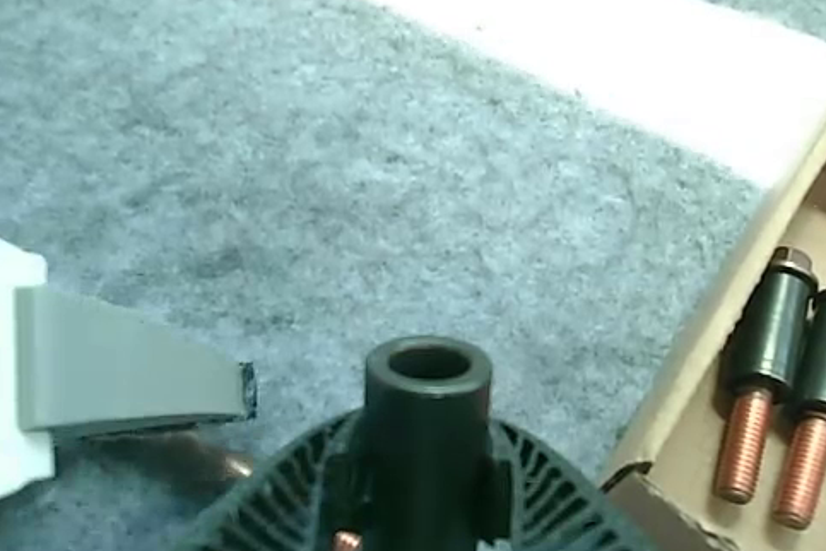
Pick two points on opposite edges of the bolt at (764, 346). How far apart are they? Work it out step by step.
True size ≈ 7.4 cm
Edges: (726, 499), (789, 249)
Size in the image = √((789 - 726)² + (499 - 249)²) = 258 px
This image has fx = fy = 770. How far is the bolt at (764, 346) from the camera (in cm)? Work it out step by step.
Distance from the camera = focal length · true size / size in the image = 770 · 7.4 / 258 = 22.1 cm
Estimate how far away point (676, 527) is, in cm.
16.0
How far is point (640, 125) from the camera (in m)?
0.26
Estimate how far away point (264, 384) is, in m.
0.20
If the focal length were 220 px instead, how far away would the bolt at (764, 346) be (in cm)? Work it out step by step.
Distance from the camera = focal length · true size / size in the image = 220 · 7.4 / 258 = 6.3 cm
